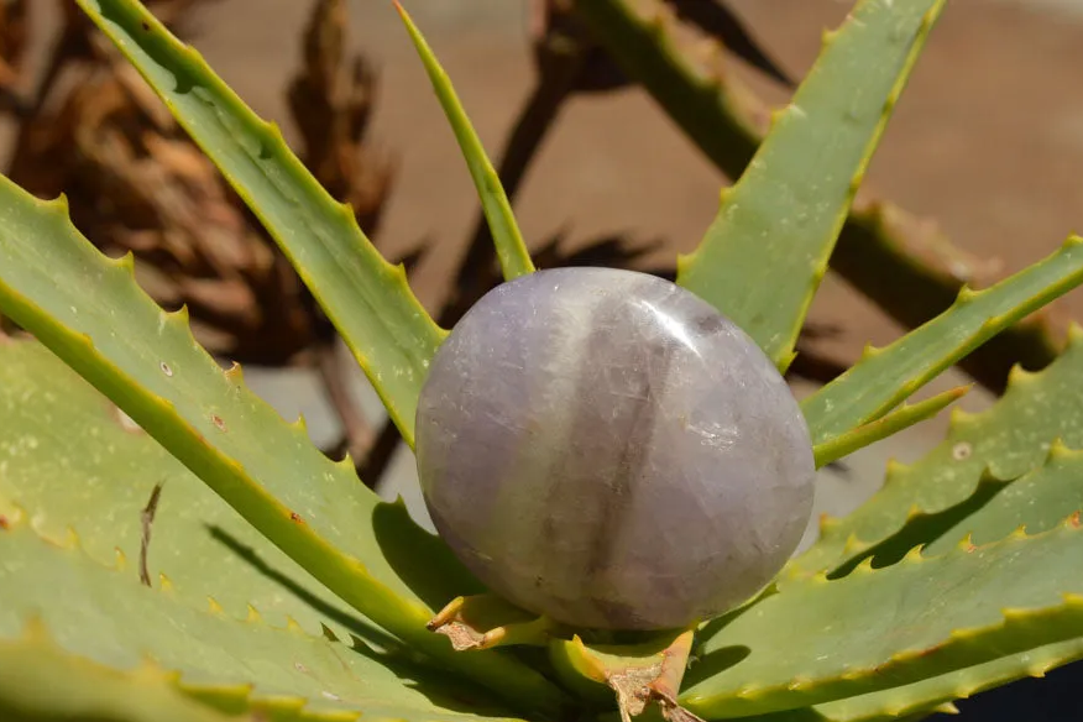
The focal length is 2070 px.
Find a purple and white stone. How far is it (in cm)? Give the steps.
Pixel: (611, 450)
Endpoints: (432, 369), (801, 537)
Apparent size = √((801 - 432)² + (537 - 369)²) = 405 px
Actual size ≈ 5.3 cm
Depth = focal length × actual size / apparent size = 2070 × 5.3 / 405 = 27.1 cm
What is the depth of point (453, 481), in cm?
27.5
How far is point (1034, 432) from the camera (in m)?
0.342
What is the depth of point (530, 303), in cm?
27.2
